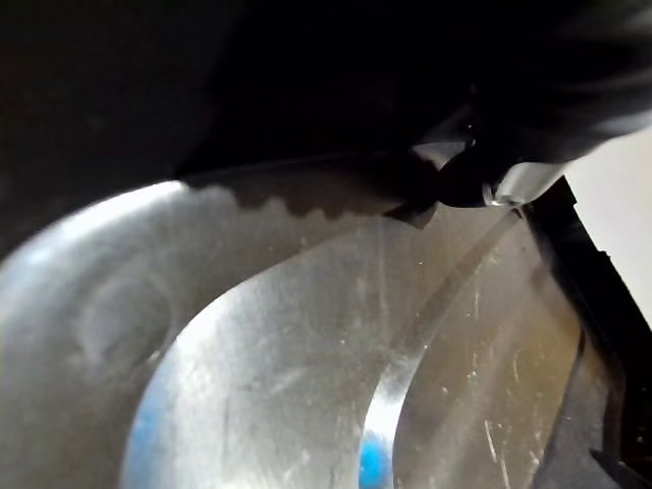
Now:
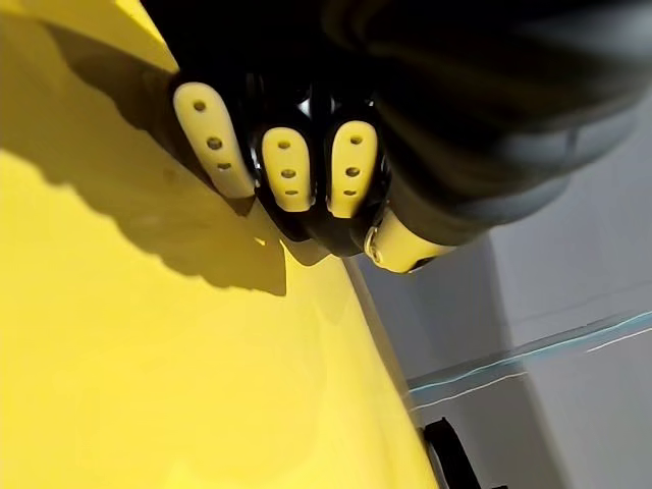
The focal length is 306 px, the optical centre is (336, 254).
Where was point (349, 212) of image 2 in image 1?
moved
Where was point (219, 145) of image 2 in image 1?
moved
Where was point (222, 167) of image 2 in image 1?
moved
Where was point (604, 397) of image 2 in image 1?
out of view
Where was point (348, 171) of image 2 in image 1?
moved
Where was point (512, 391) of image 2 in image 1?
out of view
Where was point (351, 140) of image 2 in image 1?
moved
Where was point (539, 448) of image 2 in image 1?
out of view
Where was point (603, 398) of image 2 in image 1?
out of view
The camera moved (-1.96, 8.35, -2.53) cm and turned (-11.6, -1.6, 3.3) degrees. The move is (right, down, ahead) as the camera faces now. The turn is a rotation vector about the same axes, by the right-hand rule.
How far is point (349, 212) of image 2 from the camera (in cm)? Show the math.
Match in image 1: it moved, so can't triangulate
Estimated depth ≈ 10.3 cm
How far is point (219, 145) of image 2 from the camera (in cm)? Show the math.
Match in image 1: it moved, so can't triangulate
Estimated depth ≈ 8.2 cm
